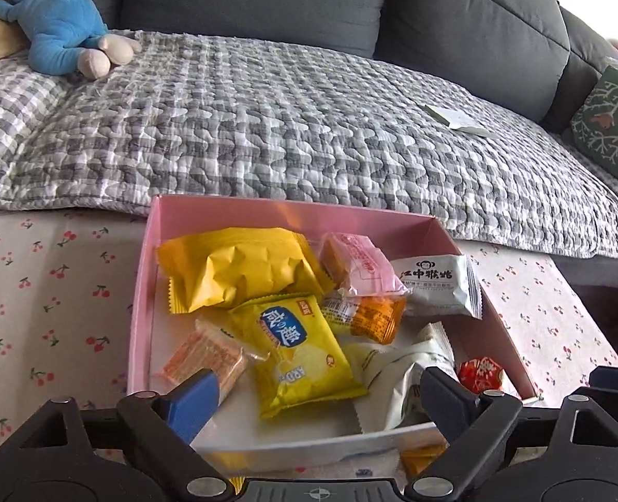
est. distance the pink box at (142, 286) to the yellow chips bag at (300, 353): 4.1 in
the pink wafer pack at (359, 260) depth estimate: 10.9 in
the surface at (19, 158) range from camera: 12.1 in
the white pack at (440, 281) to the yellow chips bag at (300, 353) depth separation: 2.6 in
